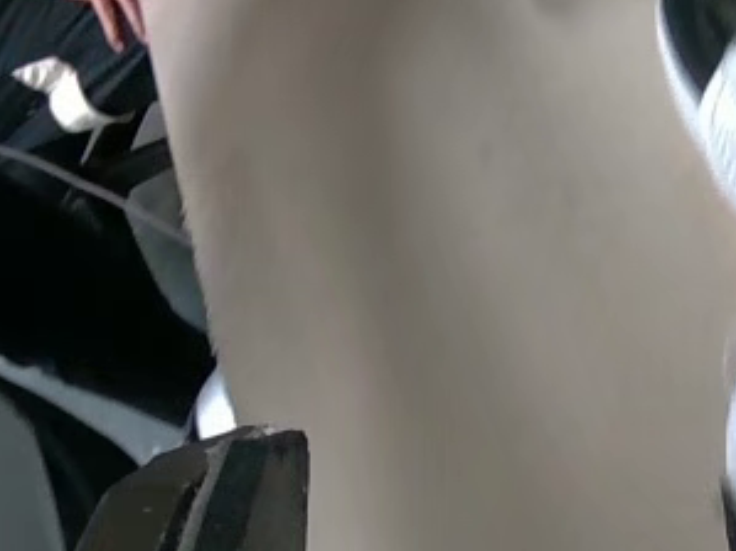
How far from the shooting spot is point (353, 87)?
0.241m

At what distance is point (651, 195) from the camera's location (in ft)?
0.554

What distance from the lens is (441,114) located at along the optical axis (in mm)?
216

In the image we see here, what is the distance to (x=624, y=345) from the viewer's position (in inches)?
6.29

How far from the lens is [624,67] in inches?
7.31

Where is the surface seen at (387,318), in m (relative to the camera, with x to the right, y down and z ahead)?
(0.005, 0.009, 0.200)

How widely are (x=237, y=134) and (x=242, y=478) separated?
198 millimetres

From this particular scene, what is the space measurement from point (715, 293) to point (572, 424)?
0.032 meters

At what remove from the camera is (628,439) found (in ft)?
0.497

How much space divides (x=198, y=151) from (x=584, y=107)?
0.413 feet

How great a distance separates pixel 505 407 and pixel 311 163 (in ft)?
0.306

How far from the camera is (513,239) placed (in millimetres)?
186

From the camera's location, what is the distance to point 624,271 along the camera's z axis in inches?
6.55

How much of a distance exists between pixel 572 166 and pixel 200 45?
0.155 metres

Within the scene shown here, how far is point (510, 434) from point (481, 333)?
0.075 ft

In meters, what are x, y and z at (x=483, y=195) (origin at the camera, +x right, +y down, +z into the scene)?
(0.024, -0.016, 0.197)

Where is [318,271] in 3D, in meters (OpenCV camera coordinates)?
(-0.011, 0.000, 0.222)

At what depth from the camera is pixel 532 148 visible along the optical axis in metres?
0.193
